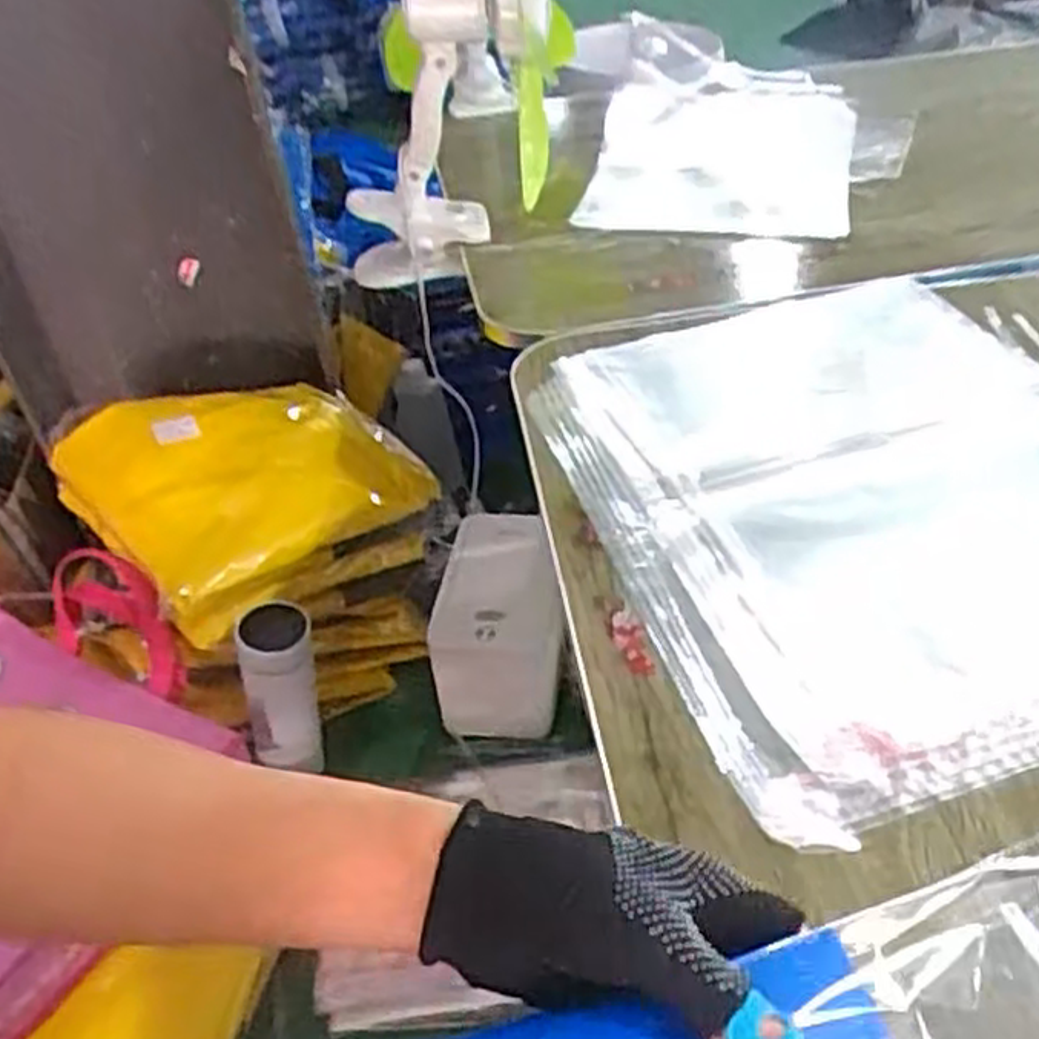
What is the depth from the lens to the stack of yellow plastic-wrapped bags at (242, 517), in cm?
100.3
